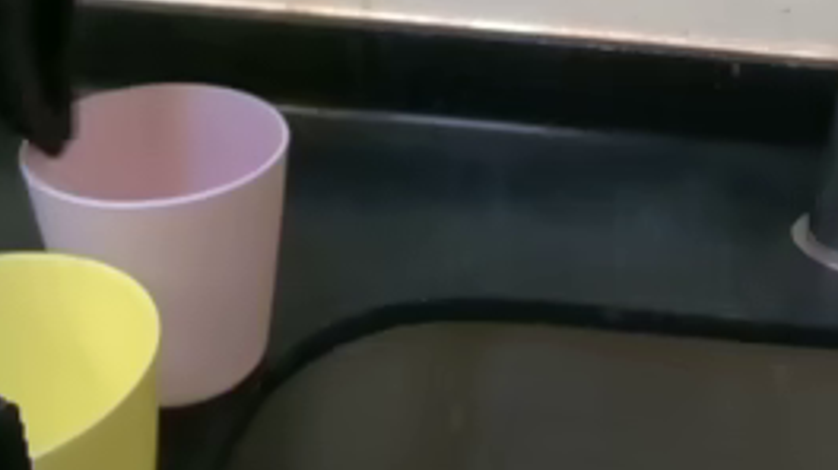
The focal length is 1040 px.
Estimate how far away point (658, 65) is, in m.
0.489
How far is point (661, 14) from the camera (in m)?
0.491
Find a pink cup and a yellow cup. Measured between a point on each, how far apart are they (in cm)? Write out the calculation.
Pink cup: pixel (195, 201), depth ≈ 28.6 cm
Yellow cup: pixel (23, 325), depth ≈ 26.0 cm
Difference across the image ≈ 4.5 cm
Depth difference = 28.6 - 26.0 = 2.6 cm
Distance = √(difference across the image² + depth difference²) = √(4.5² + 2.6²) = 5.2 cm
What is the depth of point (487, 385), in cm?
36.9
